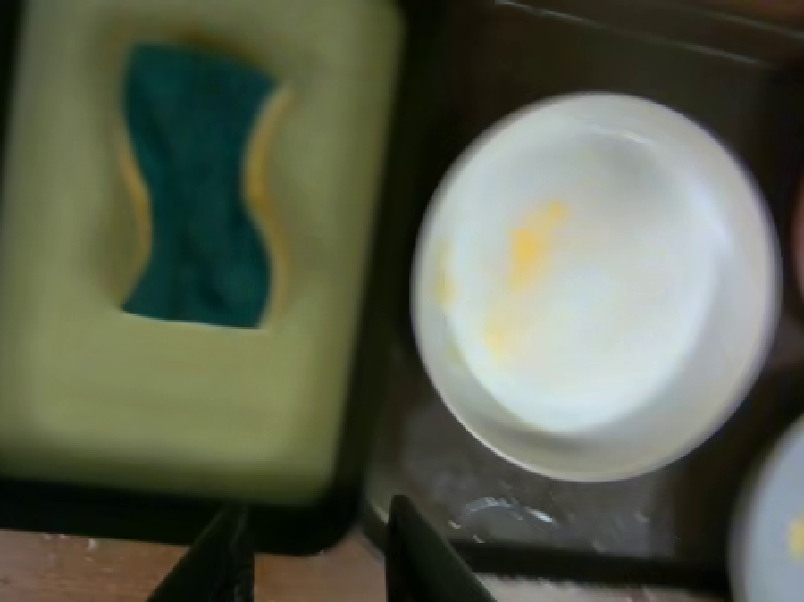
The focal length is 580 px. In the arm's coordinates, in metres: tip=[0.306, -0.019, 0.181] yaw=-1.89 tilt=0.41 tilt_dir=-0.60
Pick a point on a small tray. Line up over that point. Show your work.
Small tray: pixel (762, 79)
Where the gripper would land: (275, 368)
Gap right in the image ≈ 0.260 m
Gap up in the image ≈ 0.153 m
Image right, in the arm's axes = (cos(yaw), sin(yaw)) = (cos(-1.89), sin(-1.89)) = (-0.314, -0.949)
Image up, in the arm's axes = (-sin(yaw), cos(yaw)) = (0.949, -0.314)
Move = gap right × image right + gap up × image up = 0.260 × (-0.314, -0.949) + 0.153 × (0.949, -0.314) = (0.064, -0.295) m
New position = tip + move = (0.306, -0.019) + (0.064, -0.295) = (0.370, -0.314) m
Distance to move = √(0.064² + (-0.295)²) = 0.302 m
Lined up already (within 0.02 m)? 0.302 ≥ 0.02, so no
